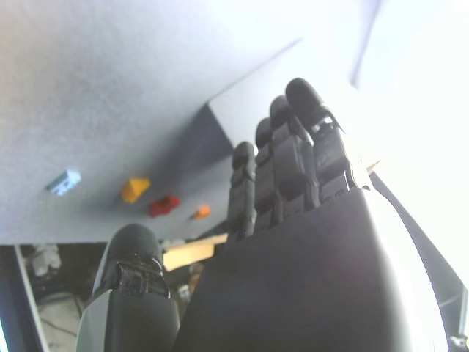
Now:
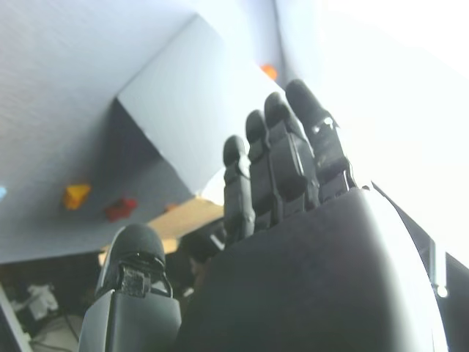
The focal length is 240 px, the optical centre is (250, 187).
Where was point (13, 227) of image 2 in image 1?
[69, 211]
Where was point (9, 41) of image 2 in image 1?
[142, 37]
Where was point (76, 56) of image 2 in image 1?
[191, 61]
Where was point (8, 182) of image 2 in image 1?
[84, 169]
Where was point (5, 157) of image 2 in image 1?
[91, 145]
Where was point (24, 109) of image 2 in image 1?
[127, 103]
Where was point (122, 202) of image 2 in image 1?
[167, 200]
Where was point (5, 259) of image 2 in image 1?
[50, 239]
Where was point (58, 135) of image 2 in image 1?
[144, 131]
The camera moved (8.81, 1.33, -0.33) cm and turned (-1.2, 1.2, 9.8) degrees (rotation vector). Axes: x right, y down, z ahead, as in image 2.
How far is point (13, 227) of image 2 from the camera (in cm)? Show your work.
Same point in image 1: (69, 211)
Lens distortion: too large to triangulate
Estimated depth ≈ 34.4 cm
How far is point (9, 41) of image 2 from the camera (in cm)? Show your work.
Same point in image 1: (142, 37)
Lens distortion: too large to triangulate
Estimated depth ≈ 19.0 cm
